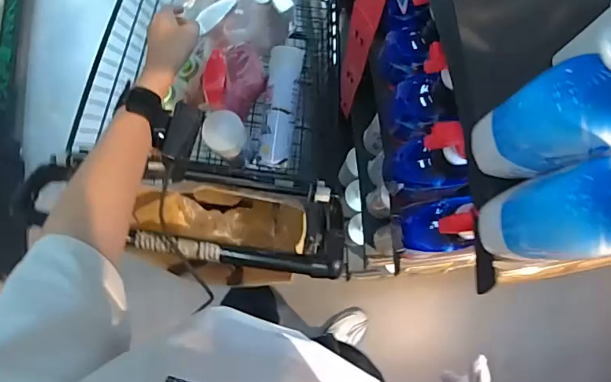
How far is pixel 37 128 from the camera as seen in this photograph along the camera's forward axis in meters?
1.563

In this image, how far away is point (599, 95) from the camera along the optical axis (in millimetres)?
210

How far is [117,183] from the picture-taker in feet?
1.395

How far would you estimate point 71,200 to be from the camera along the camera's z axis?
391 mm

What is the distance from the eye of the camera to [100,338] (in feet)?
0.946

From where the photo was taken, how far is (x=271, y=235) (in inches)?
37.92

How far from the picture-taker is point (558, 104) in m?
0.234

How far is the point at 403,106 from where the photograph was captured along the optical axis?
630 mm

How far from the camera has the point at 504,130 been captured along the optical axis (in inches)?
11.31
